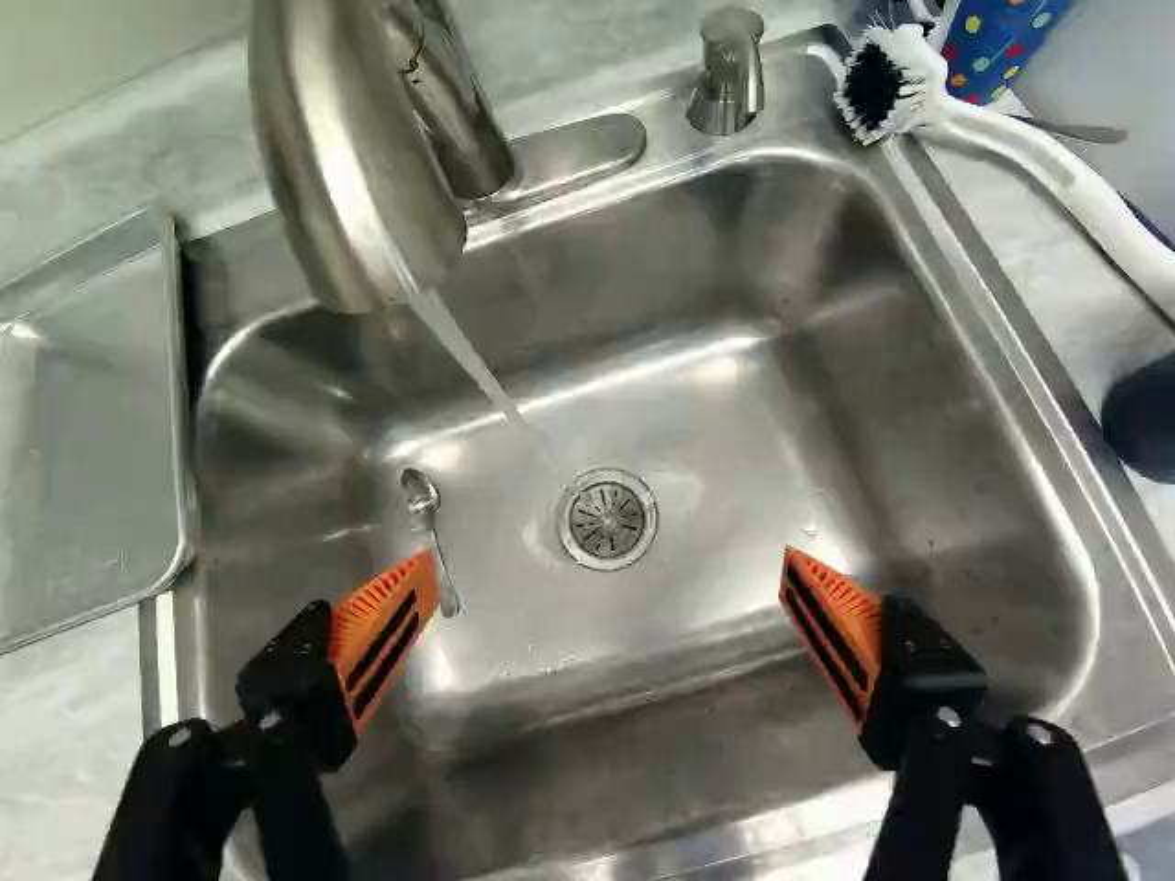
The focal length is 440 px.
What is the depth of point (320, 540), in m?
0.40
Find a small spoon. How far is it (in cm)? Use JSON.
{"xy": [436, 536], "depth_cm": 50.4}
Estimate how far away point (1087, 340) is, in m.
0.27
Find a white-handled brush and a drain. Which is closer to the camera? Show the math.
White-handled brush: pixel (1047, 166), depth: about 27.7 cm
Drain: pixel (606, 520), depth: about 50.0 cm
Comparison: 27.7 < 50.0
Closer: white-handled brush
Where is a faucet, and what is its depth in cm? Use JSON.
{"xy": [340, 175], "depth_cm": 11.2}
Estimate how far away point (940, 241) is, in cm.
29.4
